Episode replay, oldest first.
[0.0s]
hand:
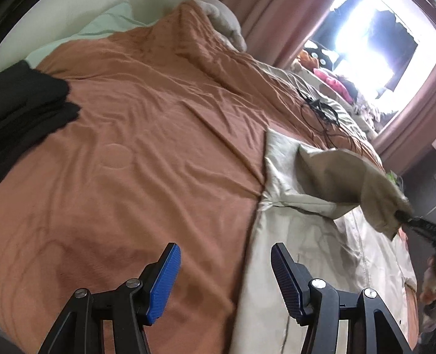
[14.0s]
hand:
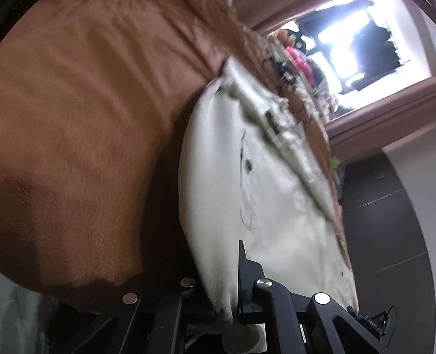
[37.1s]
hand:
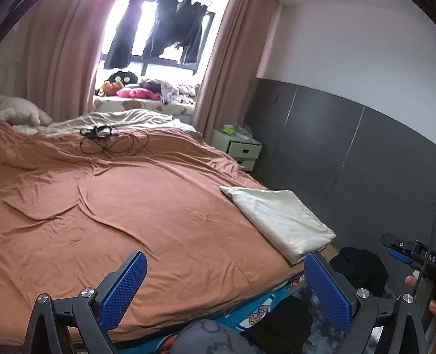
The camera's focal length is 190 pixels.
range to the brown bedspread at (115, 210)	21.1 inches.
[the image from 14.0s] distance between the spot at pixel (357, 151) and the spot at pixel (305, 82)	38.8 inches.
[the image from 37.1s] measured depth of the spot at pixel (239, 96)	79.7 inches.
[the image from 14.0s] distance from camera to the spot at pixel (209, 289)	2.9 inches.
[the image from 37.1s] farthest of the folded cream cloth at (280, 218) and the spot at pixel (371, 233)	The spot at pixel (371, 233).
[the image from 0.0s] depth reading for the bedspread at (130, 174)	9.3 inches.
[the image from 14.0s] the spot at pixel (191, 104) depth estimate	8.9 inches.
